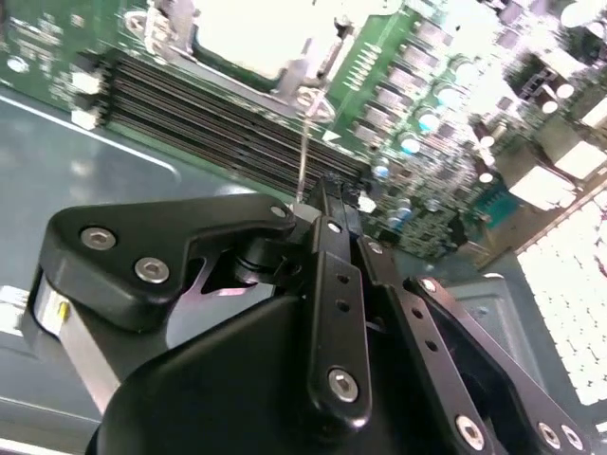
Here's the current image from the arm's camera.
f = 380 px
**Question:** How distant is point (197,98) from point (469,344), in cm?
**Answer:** Just about 16.1cm.

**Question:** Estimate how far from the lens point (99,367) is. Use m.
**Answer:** That's 0.065m.

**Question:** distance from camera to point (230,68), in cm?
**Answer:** Around 17.2cm.

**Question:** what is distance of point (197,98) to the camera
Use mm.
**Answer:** Its depth is about 186mm.

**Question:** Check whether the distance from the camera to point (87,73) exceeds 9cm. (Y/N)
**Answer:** Y

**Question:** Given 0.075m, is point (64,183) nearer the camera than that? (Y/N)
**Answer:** N

